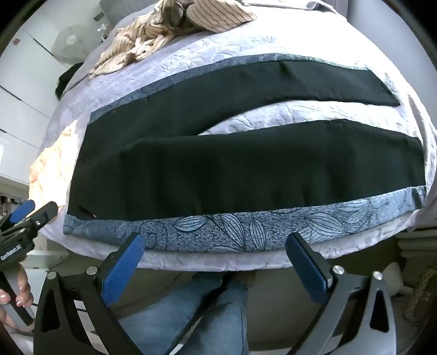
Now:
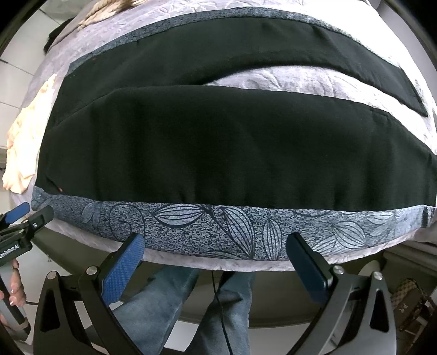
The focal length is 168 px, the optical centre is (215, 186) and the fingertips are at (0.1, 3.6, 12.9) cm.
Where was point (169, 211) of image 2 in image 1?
[184, 222]
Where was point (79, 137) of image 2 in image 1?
[111, 175]
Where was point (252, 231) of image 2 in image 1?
[242, 228]
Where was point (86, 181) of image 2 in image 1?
[119, 207]
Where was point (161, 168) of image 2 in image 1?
[177, 193]
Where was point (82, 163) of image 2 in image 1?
[116, 194]
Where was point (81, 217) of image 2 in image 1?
[115, 234]
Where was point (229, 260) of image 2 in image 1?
[229, 253]
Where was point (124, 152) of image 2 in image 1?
[150, 184]
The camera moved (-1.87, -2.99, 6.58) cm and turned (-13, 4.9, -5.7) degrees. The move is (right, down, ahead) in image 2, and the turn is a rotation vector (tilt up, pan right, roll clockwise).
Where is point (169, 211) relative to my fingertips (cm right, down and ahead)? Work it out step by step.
Same point in image 1: (184, 222)
Lens distortion: small
Corrected for the turn = (184, 222) rotated by (13, -4.9, 5.7) degrees = (168, 180)
Shift in y = 180 - 211 = -31 px
Pixels from centre = 180 - 186 = -6 px
Depth = (focal length * move down - pixels from centre * move ahead) / shift = (168 * (-2.99) - (-6) * 6.58) / (-31) = (-502.32 - (-39.48)) / (-31) = -462.84 / (-31) = 14.9 cm
Right of the camera = (x - centre x) * depth / focal length = (169 - 215) * 14.9 / 168 = -4.1 cm
Down from the camera = (y - centre y) * depth / focal length = (211 - 186) * 14.9 / 168 = 2.2 cm
Offset = (right, down, depth) - fingertips = (-4.1, 2.2, 14.9) - (0.1, 3.6, 12.9) = (-4.2, -1.4, 2.0) cm
Between the fingers? no
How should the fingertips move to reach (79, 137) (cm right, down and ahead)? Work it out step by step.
Same point in image 1: (111, 175)
Lens distortion: too large to triangulate
Depth by eye ~ 15.6 cm
Right of the camera ~ -17.5 cm
Down from the camera ~ -6.2 cm
Offset = (right, down, depth) - fingertips = (-17.5, -6.2, 15.6) - (0.1, 3.6, 12.9) = (-17.6, -9.8, 2.7) cm
Between the fingers? no
